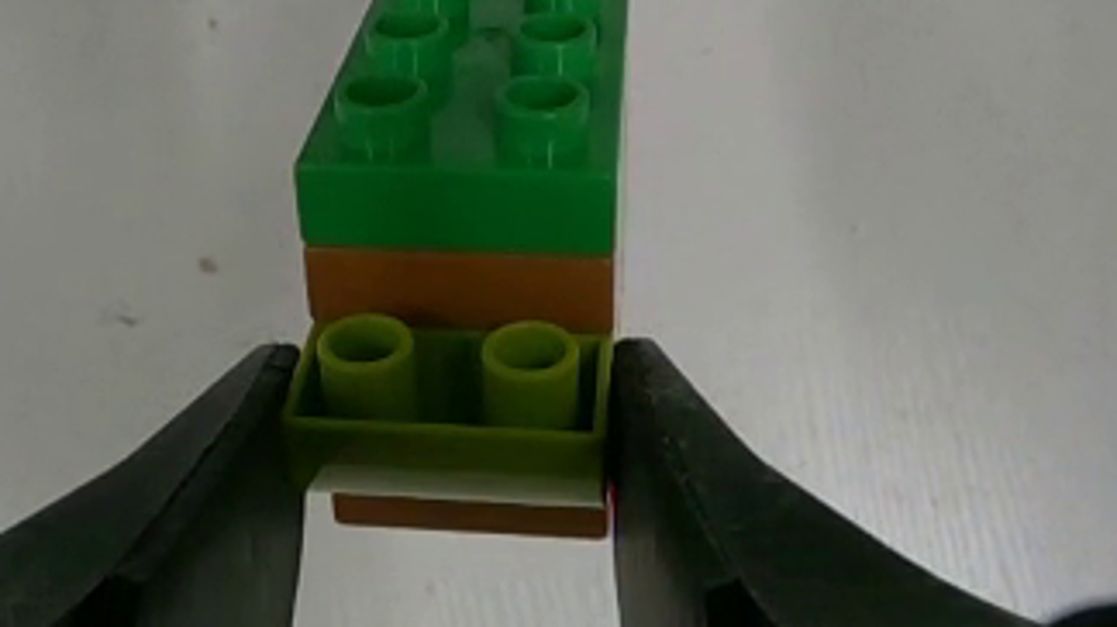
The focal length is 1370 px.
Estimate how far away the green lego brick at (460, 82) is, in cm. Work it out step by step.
True span ≈ 3.0 cm
Opposite edges: (338, 78), (621, 88)
Apparent span = √((621 - 338)² + (88 - 78)²) = 283 px
Distance = focal length × true span / apparent span = 1370 × 3.0 / 283 = 14.5 cm
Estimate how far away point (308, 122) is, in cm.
38.8
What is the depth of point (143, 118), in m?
0.39
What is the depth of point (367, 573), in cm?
36.3
